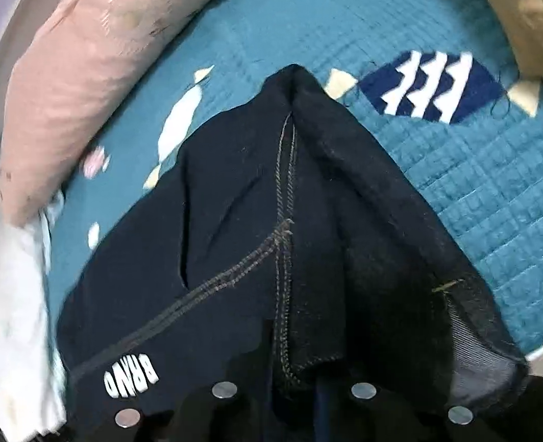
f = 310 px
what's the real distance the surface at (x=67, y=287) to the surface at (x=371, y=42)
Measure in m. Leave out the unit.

0.633

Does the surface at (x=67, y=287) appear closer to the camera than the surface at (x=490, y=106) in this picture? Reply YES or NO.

NO

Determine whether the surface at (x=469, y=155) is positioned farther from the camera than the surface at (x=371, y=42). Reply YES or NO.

NO

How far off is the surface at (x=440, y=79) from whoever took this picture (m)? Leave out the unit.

0.205

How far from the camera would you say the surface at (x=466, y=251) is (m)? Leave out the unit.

0.170

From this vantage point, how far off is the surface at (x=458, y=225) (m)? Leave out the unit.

0.177

